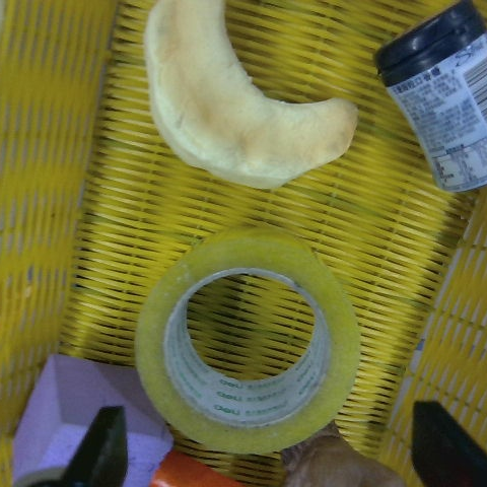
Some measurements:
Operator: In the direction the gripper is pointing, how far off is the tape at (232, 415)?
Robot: ~77 mm
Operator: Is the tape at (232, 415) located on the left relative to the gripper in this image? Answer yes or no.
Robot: yes
